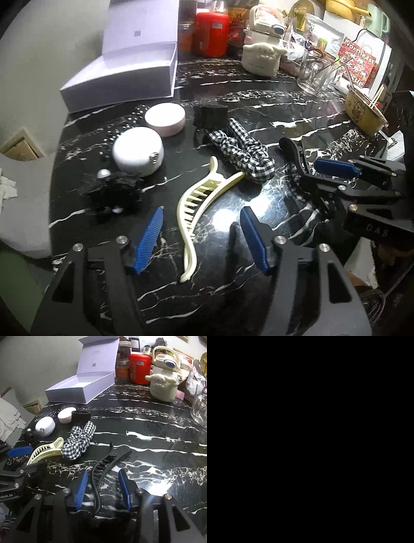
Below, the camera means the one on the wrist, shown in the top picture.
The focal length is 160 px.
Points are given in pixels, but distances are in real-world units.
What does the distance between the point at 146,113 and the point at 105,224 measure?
13.9 cm

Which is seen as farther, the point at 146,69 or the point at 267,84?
the point at 267,84

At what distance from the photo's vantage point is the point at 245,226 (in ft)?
0.34

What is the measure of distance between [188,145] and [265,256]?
0.15 metres

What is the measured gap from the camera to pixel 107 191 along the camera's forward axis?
0.11 metres

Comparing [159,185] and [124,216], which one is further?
[159,185]

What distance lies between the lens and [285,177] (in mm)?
166

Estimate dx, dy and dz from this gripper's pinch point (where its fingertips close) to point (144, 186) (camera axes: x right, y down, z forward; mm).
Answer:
(-57, -14, 21)

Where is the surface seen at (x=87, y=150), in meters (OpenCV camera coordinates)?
(-0.154, -0.020, 0.175)

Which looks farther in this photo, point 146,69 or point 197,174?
point 146,69

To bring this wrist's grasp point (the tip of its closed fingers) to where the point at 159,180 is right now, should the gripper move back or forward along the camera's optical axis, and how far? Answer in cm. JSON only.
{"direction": "forward", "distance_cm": 2.6}

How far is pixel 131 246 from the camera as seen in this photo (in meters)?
0.07

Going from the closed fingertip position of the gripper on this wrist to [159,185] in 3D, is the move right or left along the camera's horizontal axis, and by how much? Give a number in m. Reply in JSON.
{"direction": "left", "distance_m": 0.041}

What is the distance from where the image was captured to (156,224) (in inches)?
4.00

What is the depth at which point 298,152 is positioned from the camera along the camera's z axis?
0.515 feet

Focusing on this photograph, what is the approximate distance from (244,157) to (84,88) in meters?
0.28

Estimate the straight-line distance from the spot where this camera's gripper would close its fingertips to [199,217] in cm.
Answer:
1.0

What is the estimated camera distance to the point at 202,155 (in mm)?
177

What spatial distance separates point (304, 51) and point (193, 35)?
34.6 cm

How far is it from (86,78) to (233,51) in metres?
0.43

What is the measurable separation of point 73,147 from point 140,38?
348 millimetres

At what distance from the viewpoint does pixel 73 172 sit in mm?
154

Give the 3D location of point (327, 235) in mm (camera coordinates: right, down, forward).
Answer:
(139, 77, 122)

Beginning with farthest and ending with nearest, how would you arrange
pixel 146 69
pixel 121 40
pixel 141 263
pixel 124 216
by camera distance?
1. pixel 121 40
2. pixel 146 69
3. pixel 124 216
4. pixel 141 263

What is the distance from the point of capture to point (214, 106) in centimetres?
17.2

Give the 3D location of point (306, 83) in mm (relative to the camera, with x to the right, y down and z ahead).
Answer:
(285, -221, 320)

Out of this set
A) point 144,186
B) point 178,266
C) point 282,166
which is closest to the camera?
point 178,266
